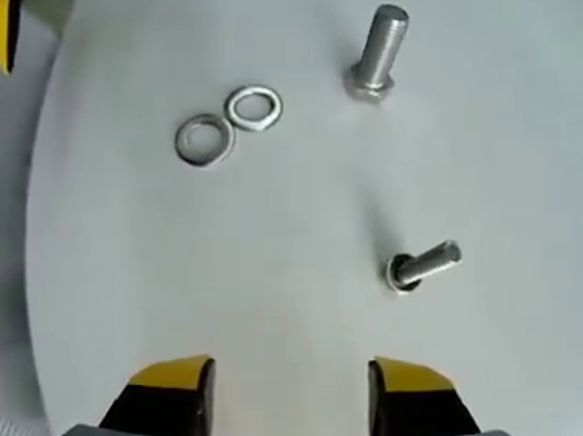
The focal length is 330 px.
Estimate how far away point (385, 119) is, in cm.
19.6
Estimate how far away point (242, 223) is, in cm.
17.2
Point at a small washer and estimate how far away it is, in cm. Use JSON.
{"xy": [255, 126], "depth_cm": 18.9}
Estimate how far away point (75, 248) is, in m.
0.166
